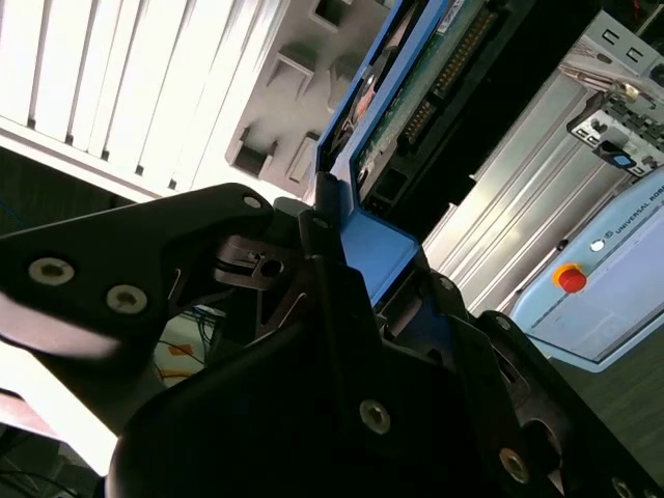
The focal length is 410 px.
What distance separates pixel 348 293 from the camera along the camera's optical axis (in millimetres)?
92

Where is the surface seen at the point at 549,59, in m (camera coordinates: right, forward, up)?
(0.059, 0.111, 0.051)

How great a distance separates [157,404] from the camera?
6.0 cm

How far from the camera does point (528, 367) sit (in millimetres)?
108

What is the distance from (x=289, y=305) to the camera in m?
0.102

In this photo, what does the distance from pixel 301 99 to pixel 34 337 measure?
398mm

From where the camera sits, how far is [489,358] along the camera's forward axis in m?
0.096

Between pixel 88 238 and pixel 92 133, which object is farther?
pixel 92 133

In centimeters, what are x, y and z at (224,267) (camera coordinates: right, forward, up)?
(-2.8, 10.6, -0.5)

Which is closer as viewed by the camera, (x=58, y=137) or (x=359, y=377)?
(x=359, y=377)

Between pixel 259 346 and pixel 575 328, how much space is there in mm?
620

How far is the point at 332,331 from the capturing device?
0.079m

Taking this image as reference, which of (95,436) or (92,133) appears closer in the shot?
(95,436)

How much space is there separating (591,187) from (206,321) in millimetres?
1269

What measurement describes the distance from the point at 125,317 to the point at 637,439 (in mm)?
2861

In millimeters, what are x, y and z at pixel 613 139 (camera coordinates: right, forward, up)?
(230, 331, 87)

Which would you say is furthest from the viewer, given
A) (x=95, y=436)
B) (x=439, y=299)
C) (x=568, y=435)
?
(x=439, y=299)

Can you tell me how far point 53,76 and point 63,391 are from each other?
0.479 m

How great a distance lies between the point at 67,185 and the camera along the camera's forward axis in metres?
1.348

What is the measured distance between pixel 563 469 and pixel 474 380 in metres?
0.031

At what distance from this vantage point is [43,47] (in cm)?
40.8

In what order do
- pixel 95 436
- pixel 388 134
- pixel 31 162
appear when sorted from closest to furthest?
pixel 95 436 → pixel 388 134 → pixel 31 162

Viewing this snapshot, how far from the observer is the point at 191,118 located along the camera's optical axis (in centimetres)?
44.8
